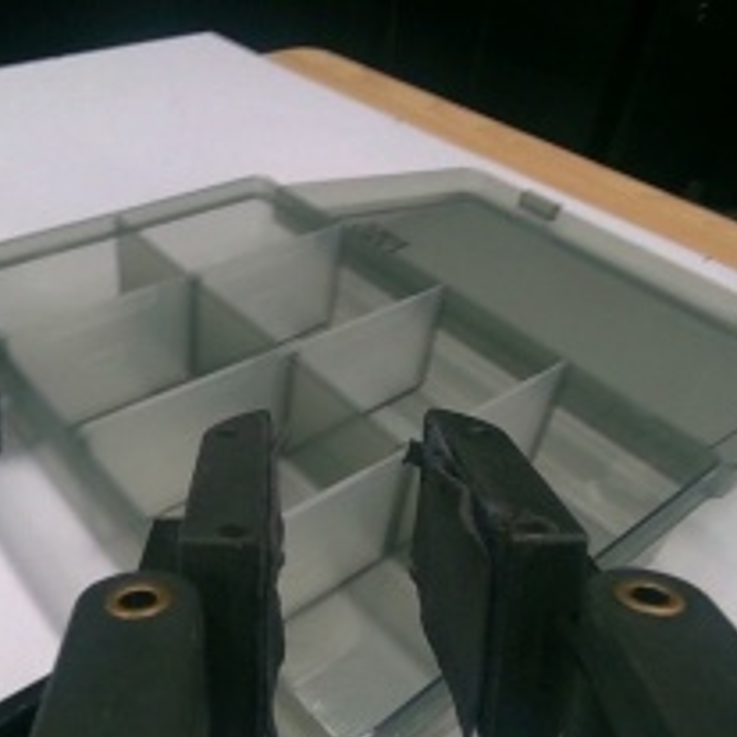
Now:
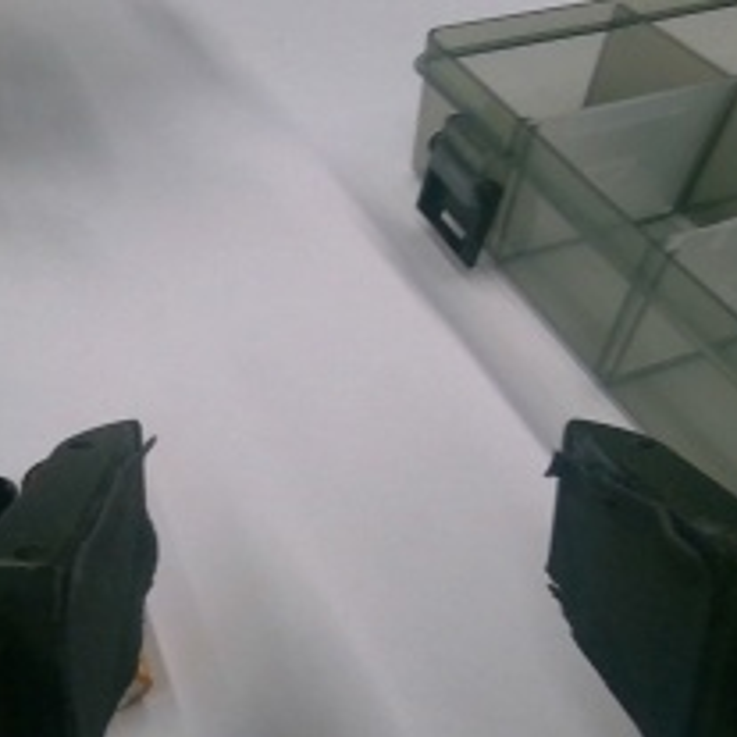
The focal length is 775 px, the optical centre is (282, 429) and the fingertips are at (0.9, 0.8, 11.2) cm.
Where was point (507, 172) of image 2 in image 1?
out of view
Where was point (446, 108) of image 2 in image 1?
out of view
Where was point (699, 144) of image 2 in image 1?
[184, 325]
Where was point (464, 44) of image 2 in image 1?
out of view
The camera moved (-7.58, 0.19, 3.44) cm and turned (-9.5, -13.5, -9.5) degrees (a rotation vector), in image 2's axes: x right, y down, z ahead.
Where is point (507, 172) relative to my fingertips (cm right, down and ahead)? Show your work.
Match in image 1: out of view, so can't triangulate
Depth by eye ≈ 18.3 cm
Right of the camera = (x − centre x) × depth ÷ focal length = (507 − 282) × 18.3 ÷ 775 = 5.3 cm
Down from the camera = (y − centre y) × depth ÷ focal length = (172 − 429) × 18.3 ÷ 775 = -6.1 cm
From the fingertips = (right, down, depth) − fingertips = (5.3, -6.1, 18.3) − (0.9, 0.8, 11.2) = (4.4, -6.9, 7.1) cm
Between the fingers? no
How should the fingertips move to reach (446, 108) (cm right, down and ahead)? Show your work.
Match in image 1: out of view, so can't triangulate
Depth by eye ≈ 20.5 cm
Right of the camera = (x − centre x) × depth ÷ focal length = (446 − 282) × 20.5 ÷ 775 = 4.3 cm
Down from the camera = (y − centre y) × depth ÷ focal length = (108 − 429) × 20.5 ÷ 775 = -8.5 cm
From the fingertips = (right, down, depth) − fingertips = (4.3, -8.5, 20.5) − (0.9, 0.8, 11.2) = (3.4, -9.3, 9.3) cm
Between the fingers? no
